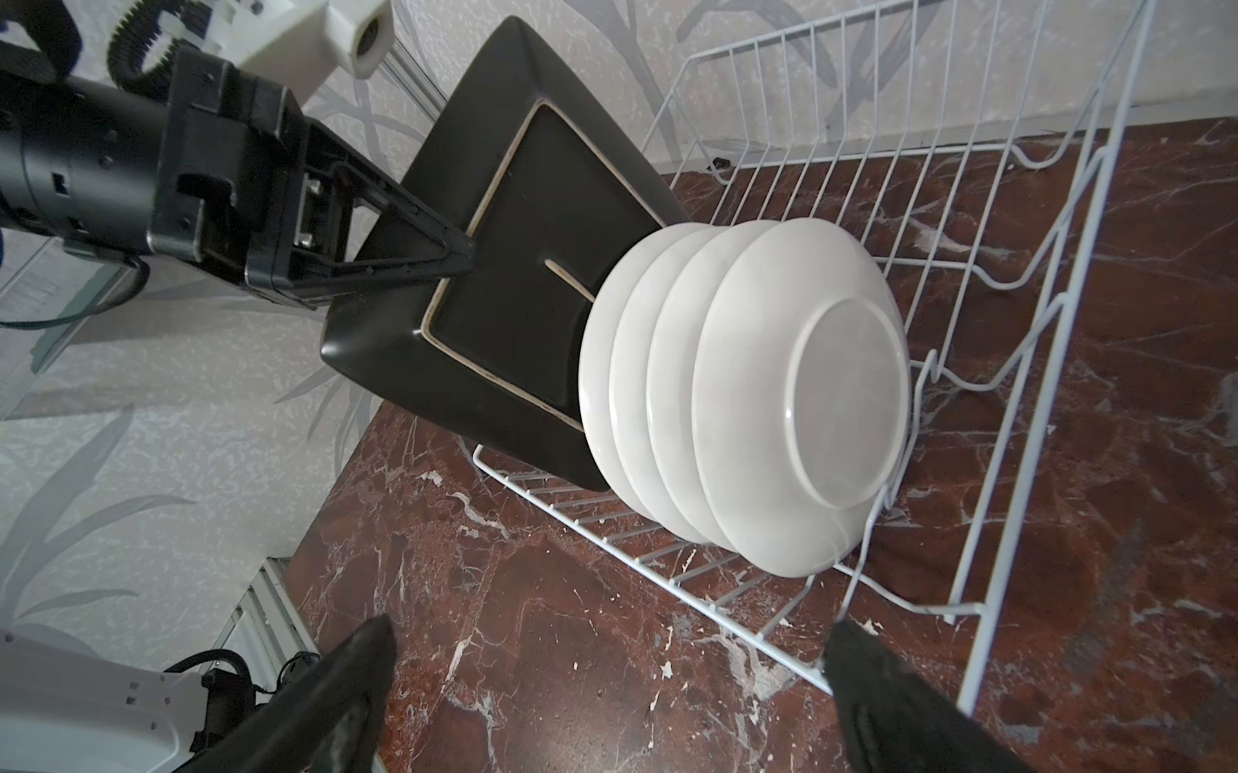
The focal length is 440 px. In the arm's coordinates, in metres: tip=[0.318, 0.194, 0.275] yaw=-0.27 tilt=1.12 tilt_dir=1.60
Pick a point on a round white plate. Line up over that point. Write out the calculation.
Round white plate: pixel (621, 280)
Where the gripper would land: (803, 668)
Gap right in the picture ~ -0.030 m
Gap up in the picture ~ 0.185 m
Picture right, in the arm's axes = (cos(yaw), sin(yaw)) = (cos(-0.27), sin(-0.27)) = (0.964, -0.267)
Picture up, in the arm's axes = (-sin(yaw), cos(yaw)) = (0.267, 0.964)
Move = gap right * picture right + gap up * picture up = -0.030 * (0.964, -0.267) + 0.185 * (0.267, 0.964) = (0.020, 0.186) m
New position = tip + move = (0.318, 0.194) + (0.020, 0.186) = (0.338, 0.380) m
Distance to move = sqrt(0.020**2 + 0.186**2) = 0.187 m
Already lined up (within 0.02 m)? 0.187 >= 0.02, so no
